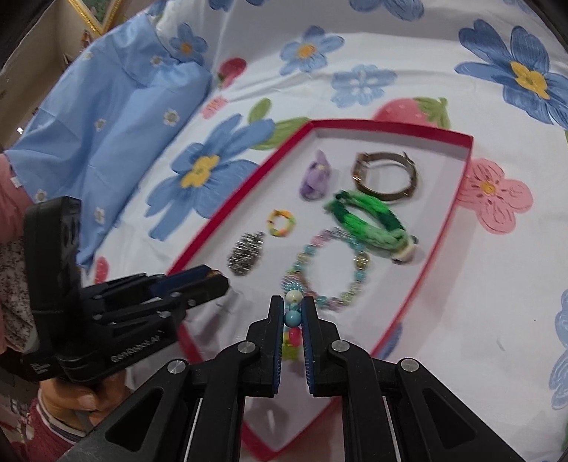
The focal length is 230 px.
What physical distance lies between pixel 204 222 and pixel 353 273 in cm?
20.0

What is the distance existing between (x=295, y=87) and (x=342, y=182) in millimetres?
267

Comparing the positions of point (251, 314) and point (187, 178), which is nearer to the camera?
point (251, 314)

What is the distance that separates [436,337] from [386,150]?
188 mm

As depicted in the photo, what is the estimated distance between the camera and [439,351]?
0.098m

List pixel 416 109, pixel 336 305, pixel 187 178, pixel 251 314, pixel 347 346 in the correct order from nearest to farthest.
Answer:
pixel 347 346, pixel 336 305, pixel 251 314, pixel 416 109, pixel 187 178

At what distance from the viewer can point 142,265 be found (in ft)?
0.953

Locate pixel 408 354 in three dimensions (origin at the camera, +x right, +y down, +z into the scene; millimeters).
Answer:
(74, 72, 107)

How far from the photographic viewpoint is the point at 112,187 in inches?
17.97

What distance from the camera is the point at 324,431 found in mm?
97

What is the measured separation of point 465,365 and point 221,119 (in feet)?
1.793

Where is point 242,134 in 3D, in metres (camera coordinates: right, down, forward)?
(-0.073, -0.168, 0.371)

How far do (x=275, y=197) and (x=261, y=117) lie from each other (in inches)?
8.14

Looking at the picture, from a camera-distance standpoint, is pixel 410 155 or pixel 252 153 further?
pixel 252 153

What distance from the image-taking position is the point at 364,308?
5.45 inches

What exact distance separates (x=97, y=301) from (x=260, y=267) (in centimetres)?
14.9

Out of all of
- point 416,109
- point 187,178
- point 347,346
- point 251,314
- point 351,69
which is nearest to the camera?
point 347,346

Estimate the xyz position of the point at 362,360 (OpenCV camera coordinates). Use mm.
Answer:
(25, 42, 63)

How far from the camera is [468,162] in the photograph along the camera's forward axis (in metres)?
0.130

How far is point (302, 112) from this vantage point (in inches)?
13.06

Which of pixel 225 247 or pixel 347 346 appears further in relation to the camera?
pixel 225 247

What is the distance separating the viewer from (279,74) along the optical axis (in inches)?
15.64

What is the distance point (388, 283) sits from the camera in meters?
0.140
